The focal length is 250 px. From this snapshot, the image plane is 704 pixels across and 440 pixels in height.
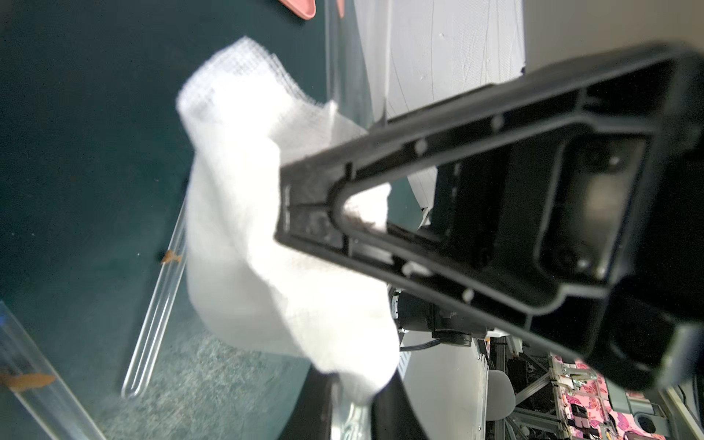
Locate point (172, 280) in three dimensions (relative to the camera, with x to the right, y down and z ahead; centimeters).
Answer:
(-13.9, 5.1, 19.4)

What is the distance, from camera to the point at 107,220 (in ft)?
0.570

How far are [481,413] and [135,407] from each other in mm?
812

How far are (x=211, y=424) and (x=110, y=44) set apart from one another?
0.964 ft

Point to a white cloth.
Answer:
(244, 228)

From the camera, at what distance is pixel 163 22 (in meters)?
0.229

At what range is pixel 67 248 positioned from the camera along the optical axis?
0.157 metres

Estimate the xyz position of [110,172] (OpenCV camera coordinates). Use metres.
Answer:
(-0.174, -0.027, 0.180)

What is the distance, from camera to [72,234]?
160 millimetres

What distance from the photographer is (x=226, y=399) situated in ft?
0.683

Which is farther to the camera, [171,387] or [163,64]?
[163,64]

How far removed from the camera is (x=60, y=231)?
6.14 inches

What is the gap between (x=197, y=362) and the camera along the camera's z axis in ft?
0.648

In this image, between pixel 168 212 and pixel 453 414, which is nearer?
pixel 168 212

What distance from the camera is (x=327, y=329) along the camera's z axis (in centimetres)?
7.1

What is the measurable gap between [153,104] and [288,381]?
0.895ft

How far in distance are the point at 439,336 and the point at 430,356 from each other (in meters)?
0.189

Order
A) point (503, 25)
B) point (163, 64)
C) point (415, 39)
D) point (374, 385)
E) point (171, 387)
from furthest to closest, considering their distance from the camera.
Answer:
point (415, 39) > point (503, 25) > point (163, 64) > point (171, 387) > point (374, 385)
